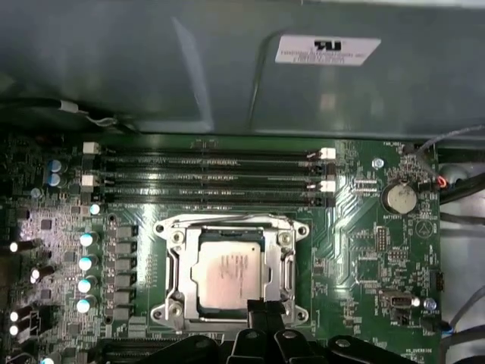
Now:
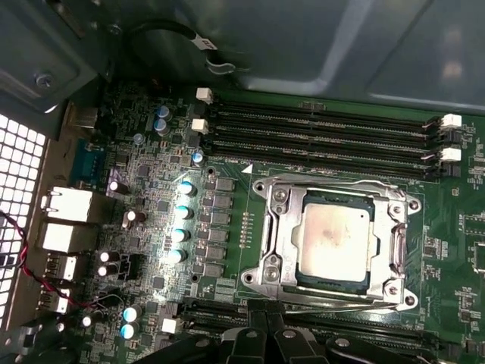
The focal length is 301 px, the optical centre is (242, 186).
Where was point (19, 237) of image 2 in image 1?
out of view
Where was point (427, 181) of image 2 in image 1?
[315, 207]
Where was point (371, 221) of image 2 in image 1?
[262, 251]
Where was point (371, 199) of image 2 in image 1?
[262, 231]
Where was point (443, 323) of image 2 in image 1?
[331, 331]
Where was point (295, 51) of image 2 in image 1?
[167, 107]
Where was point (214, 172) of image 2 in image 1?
[115, 219]
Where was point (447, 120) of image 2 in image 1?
[323, 154]
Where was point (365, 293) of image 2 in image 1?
hidden
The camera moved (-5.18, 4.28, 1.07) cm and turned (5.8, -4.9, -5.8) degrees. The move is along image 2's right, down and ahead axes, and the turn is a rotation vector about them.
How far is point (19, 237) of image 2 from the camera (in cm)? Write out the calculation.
Same point in image 1: out of view, so can't triangulate
Estimated depth ≈ 14.9 cm
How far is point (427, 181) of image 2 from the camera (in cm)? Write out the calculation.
Same point in image 1: (315, 207)
Lens distortion: small
Without the rotation = (315, 207) rotated by (-5.8, 4.9, 5.8) degrees = (340, 248)
Parallax in x = 340 − 427 = -87 px
Pixels from centre = 340 − 242 = 98 px
Depth = (focal length × move right − pixels from centre × move ahead) ÷ parallax = (301 × (-5.18) − 98 × 1.07) ÷ (-87) = (-1559.18 − 104.86) ÷ (-87) = -1664.04 ÷ (-87) = 19.1 cm
